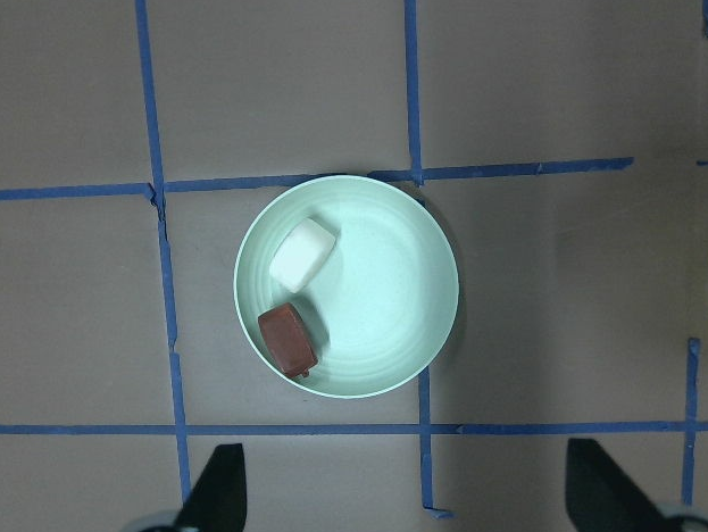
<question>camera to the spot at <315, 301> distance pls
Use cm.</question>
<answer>50.3 cm.</answer>
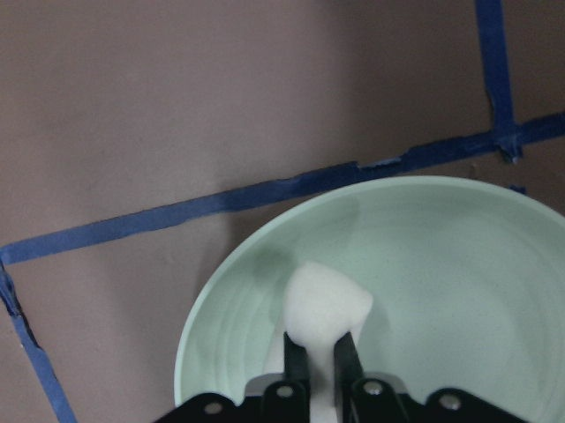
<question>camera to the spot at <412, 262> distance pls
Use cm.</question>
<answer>18.9 cm.</answer>
